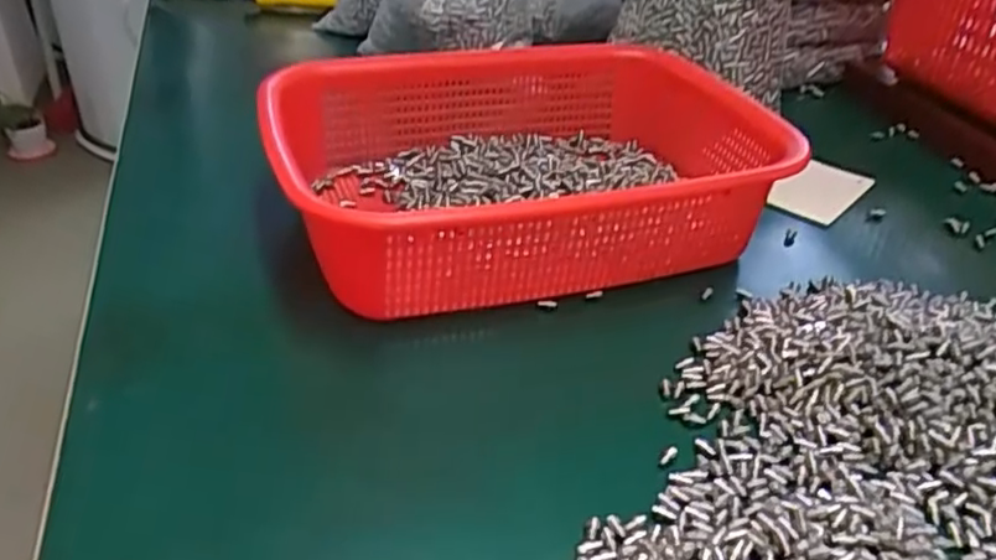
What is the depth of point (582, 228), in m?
0.438
